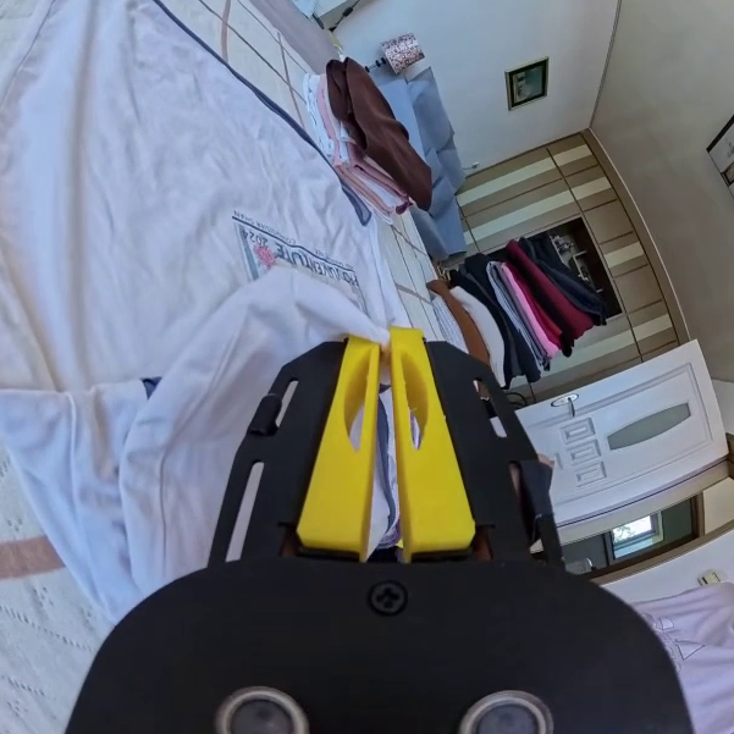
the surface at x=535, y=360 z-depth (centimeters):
81.3
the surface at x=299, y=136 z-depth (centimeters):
41.9
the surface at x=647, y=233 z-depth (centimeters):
284.9
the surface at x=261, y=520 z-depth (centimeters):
6.6
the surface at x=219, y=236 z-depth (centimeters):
21.0
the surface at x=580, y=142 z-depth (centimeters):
303.9
